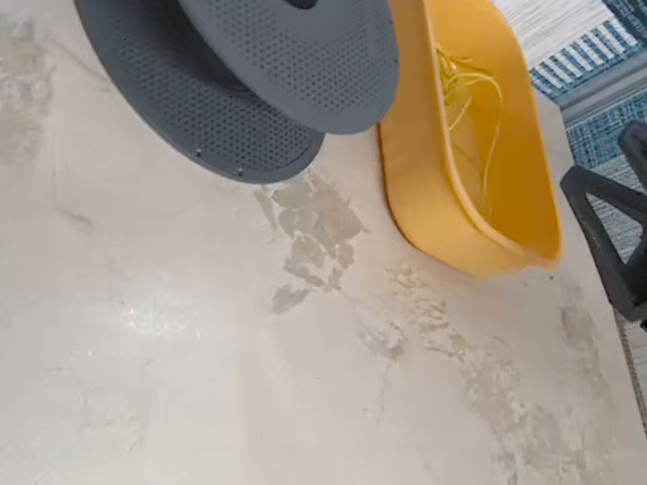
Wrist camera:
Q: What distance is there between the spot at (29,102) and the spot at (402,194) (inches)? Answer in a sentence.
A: In the real scene, the spot at (29,102) and the spot at (402,194) are separated by 10.6 inches, point to point.
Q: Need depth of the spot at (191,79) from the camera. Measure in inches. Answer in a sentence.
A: Seen from the camera, the spot at (191,79) lies at a depth of 15.4 inches.
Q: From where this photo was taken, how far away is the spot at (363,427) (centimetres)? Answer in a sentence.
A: Measured from the camera, the spot at (363,427) is 40.2 centimetres away.
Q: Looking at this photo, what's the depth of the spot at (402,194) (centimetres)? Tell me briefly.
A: The spot at (402,194) sits 49.6 centimetres from the camera.
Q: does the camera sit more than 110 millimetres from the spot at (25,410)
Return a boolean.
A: True
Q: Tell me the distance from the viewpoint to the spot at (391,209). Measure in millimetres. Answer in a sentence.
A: The spot at (391,209) appears at a camera distance of 508 millimetres.
